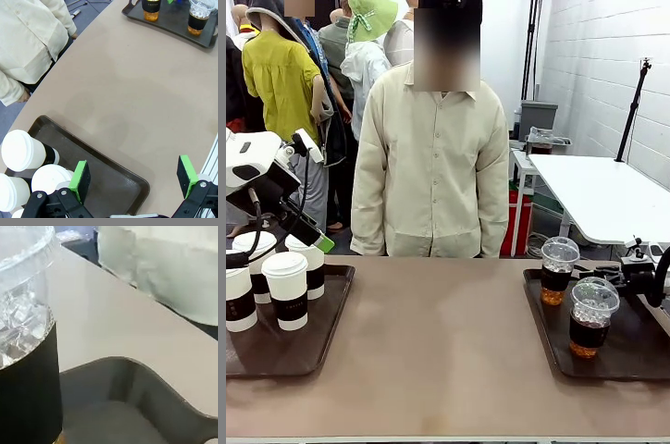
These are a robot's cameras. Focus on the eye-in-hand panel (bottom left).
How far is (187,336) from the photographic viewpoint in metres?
0.359

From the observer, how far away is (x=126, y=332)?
14.57 inches

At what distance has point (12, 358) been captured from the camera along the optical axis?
0.129 metres

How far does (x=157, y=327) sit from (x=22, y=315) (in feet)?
0.855

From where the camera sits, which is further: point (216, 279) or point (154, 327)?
point (216, 279)

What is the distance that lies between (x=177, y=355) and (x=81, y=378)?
0.333 ft

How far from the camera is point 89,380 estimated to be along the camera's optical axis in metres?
0.273

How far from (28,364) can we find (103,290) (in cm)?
33.6

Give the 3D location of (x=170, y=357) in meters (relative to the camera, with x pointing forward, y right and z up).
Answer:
(0.328, 0.055, -0.020)

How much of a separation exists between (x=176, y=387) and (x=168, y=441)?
0.213ft

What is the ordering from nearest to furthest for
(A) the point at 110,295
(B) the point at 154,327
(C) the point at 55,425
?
(C) the point at 55,425 < (B) the point at 154,327 < (A) the point at 110,295

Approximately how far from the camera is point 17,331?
12.7 cm

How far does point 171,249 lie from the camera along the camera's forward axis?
51.1 centimetres

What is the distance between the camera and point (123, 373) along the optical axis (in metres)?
0.275

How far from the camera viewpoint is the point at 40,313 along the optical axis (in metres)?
0.137

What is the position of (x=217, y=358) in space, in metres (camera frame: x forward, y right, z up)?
(0.323, 0.098, -0.020)

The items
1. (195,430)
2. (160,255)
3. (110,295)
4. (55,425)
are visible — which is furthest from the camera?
(160,255)

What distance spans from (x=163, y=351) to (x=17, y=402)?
0.708 feet

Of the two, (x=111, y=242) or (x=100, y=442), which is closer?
(x=100, y=442)

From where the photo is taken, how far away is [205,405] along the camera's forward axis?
27.1 cm

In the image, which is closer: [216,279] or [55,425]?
[55,425]

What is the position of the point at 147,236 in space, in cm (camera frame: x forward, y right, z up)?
(53.6, 5.9, 14.6)
